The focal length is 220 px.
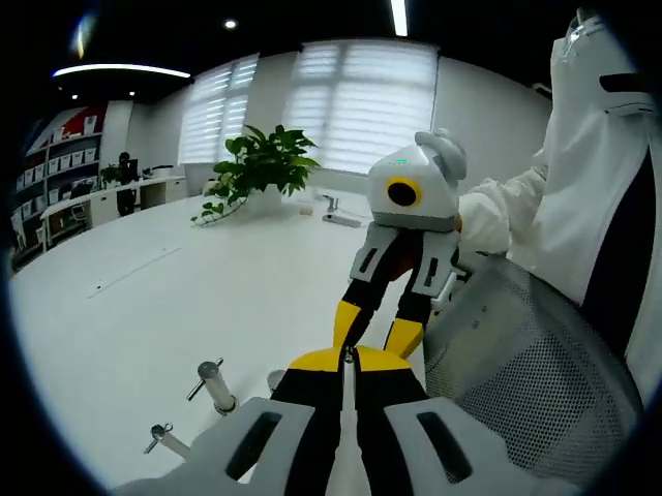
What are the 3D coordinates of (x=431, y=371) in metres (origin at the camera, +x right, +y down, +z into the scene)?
(0.120, 0.164, 0.254)

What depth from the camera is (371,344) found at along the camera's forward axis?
11.08 inches

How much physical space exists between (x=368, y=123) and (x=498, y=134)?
1456 millimetres

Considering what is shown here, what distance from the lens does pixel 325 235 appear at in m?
0.697

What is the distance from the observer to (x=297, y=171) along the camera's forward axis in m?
0.831

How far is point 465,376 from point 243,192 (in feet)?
2.525

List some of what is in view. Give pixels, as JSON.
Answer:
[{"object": "cotter pin", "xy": [349, 354]}, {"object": "white table", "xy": [156, 300]}]

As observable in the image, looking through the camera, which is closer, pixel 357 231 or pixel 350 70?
pixel 357 231

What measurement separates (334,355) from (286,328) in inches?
8.17

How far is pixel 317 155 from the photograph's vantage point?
2.291 meters

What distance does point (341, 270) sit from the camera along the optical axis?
0.482m

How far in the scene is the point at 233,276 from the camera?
38.1 cm

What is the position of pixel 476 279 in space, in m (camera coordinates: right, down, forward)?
(0.184, 0.038, 0.267)

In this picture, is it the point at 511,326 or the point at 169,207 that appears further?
the point at 169,207

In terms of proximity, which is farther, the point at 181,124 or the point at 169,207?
the point at 181,124

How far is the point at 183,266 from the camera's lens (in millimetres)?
375

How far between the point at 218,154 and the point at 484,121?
11.456 ft

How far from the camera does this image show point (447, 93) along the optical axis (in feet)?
5.583
